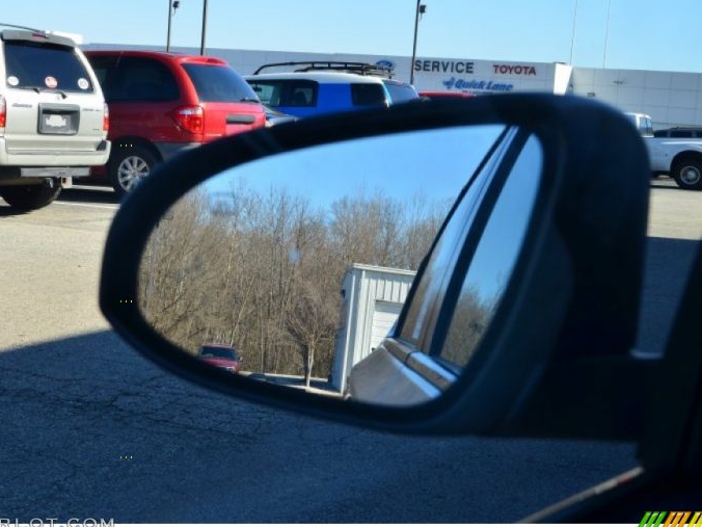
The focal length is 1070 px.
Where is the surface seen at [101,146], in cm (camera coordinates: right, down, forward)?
(-290, -136, 1231)

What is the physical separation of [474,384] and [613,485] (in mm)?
346

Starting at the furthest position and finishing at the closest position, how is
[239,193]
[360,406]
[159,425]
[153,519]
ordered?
[159,425] > [153,519] > [239,193] > [360,406]

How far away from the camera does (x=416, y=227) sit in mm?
1920

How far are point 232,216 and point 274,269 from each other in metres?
0.20

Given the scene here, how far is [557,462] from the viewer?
418 centimetres

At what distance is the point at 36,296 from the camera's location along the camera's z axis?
7509 mm

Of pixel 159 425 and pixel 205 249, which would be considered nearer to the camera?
pixel 205 249

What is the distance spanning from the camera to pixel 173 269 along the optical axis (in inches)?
98.2

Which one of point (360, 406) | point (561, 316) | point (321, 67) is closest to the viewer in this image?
point (561, 316)

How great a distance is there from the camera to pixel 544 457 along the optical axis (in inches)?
168

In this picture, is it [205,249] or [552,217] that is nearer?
[552,217]

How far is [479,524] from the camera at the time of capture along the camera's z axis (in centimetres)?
377

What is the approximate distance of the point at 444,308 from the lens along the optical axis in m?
2.00

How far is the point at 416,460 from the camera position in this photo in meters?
4.37

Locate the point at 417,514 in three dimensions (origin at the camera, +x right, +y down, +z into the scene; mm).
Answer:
(238, 892, 3826)

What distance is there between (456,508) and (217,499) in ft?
2.89

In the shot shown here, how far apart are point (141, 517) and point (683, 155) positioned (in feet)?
20.2

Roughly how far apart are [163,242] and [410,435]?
3.16 ft

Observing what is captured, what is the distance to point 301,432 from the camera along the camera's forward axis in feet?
15.8

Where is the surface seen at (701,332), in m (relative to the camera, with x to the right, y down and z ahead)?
(0.42, 0.08, 1.28)

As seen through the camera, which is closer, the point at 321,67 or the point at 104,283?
the point at 104,283

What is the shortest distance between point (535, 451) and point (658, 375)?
10.4 feet
